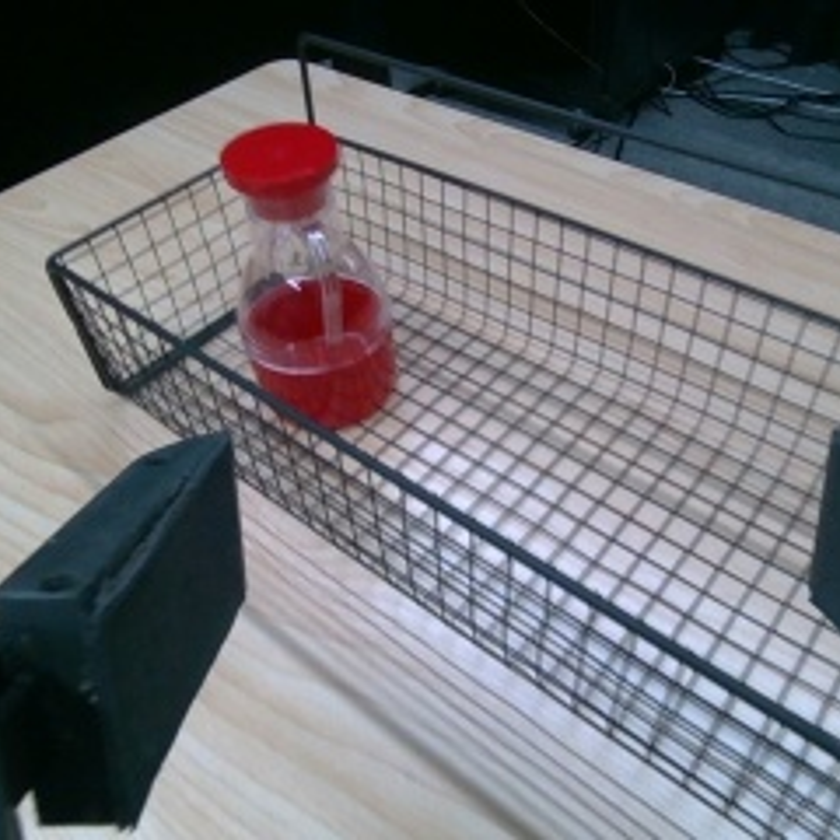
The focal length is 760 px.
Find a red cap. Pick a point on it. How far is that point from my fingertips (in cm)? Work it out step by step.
Where the fingertips would meet: at (513, 464), depth ≈ 11.2 cm
Red cap: at (278, 159), depth ≈ 26.9 cm
Forward = object depth - fingertip depth = 26.9 - 11.2 = 15.7 cm
Right of the fingertips ≈ -7.1 cm
Down from the fingertips ≈ -9.9 cm
Distance = √(forward² + right² + down²) = √(15.7² + (-7.1)² + (-9.9)²) = 19.9 cm
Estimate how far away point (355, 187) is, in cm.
48.3
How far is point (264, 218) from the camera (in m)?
0.275
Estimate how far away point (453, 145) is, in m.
0.515
